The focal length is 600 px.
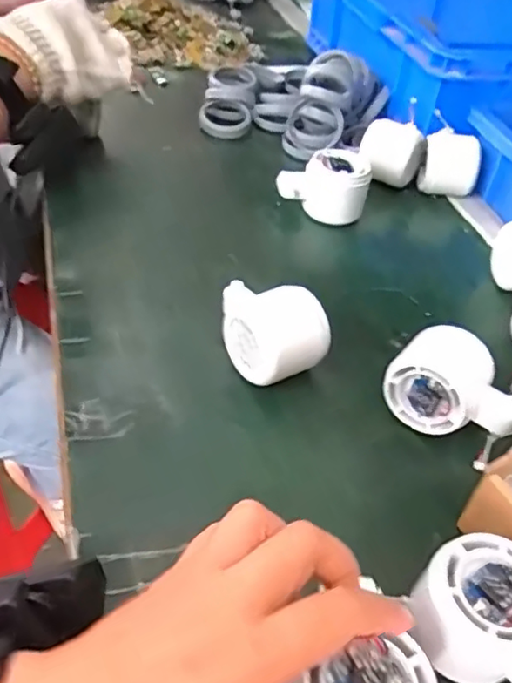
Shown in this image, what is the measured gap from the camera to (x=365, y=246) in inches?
22.59

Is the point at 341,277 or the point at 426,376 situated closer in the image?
the point at 426,376

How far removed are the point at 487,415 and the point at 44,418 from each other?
0.419 metres

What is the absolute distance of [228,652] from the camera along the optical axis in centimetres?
20.2

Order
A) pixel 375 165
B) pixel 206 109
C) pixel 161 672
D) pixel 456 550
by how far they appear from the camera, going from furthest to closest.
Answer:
1. pixel 206 109
2. pixel 375 165
3. pixel 456 550
4. pixel 161 672

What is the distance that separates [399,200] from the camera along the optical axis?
2.061 ft

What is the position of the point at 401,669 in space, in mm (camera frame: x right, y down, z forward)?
(60, 135, 236)

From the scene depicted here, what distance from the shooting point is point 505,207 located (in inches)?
24.03

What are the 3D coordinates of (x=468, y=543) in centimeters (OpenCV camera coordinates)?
(10.3, 9.8, 28.2)

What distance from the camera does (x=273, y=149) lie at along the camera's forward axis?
27.95 inches

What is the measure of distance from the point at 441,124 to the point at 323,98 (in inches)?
5.14

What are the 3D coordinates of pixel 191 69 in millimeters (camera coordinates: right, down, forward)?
(-84, -354, 815)

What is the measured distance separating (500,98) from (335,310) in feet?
1.170

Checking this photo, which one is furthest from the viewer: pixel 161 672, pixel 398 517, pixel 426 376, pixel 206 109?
pixel 206 109

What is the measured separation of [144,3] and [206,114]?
0.974 feet

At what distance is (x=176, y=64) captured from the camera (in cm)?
81.8

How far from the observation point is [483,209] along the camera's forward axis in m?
0.648

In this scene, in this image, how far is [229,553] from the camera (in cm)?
23.4

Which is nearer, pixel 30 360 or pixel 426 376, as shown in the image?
pixel 426 376

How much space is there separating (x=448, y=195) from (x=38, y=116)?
0.408 meters

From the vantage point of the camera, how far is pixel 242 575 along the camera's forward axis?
0.740ft

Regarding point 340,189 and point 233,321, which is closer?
point 233,321

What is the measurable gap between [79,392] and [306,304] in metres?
0.159
